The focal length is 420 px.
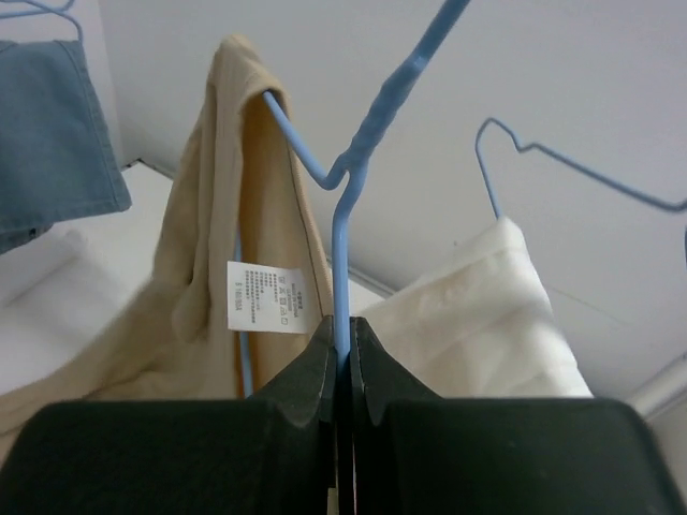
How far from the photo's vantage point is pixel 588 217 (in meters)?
0.61

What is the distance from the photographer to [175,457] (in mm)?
31

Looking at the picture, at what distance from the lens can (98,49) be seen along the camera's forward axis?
808mm

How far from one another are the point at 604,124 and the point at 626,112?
2.6cm

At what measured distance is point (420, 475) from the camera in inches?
1.18

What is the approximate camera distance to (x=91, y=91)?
1.393ft

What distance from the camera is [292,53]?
2.174 ft

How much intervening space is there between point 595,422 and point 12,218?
0.54 meters

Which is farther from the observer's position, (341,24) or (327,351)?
(341,24)

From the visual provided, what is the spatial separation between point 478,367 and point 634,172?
0.44 metres

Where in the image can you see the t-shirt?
(209, 215)

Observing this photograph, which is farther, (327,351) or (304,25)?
(304,25)

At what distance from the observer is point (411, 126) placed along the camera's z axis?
648mm

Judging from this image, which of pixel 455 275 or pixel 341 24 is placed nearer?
pixel 455 275

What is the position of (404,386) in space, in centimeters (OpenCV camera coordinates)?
(1.0, 2.5, 8.4)

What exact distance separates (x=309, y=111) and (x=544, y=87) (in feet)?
1.19

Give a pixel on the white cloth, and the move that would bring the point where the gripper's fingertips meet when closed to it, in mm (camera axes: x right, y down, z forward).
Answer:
(494, 311), offset (102, 12, 144)

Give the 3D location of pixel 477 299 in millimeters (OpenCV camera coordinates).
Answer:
(90, 27, 302)

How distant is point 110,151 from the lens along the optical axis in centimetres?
45.5
